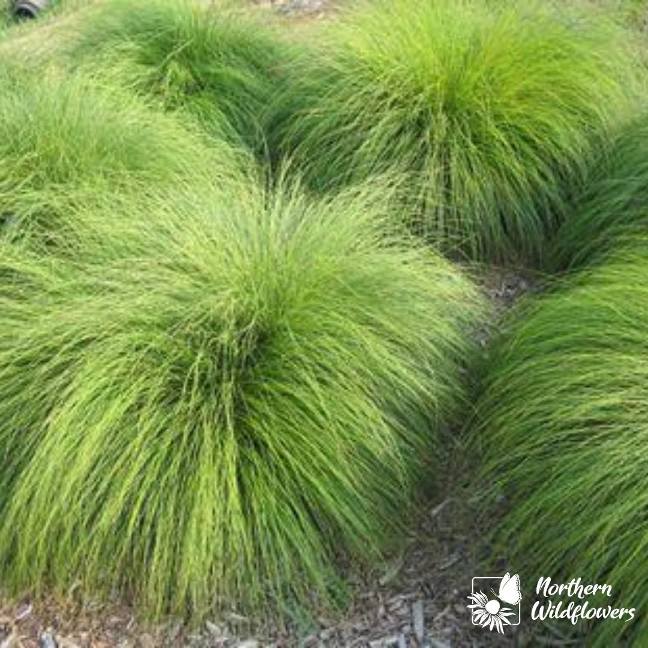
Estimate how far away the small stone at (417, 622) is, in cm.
238.7
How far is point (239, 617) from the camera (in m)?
2.396
